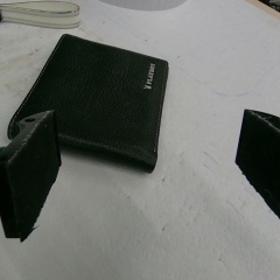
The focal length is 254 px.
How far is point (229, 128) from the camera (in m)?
0.21
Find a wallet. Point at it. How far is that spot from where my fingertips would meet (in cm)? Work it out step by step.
Where the fingertips would meet: at (147, 159), depth ≈ 11.2 cm
Wallet: at (99, 97), depth ≈ 18.5 cm
Forward = object depth − fingertip depth = 18.5 − 11.2 = 7.3 cm
Right of the fingertips ≈ -2.9 cm
Down from the fingertips ≈ -4.0 cm
Distance = √(forward² + right² + down²) = √(7.3² + (-2.9)² + (-4.0)²) = 8.8 cm
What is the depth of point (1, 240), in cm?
13.5
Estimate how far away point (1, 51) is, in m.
0.21
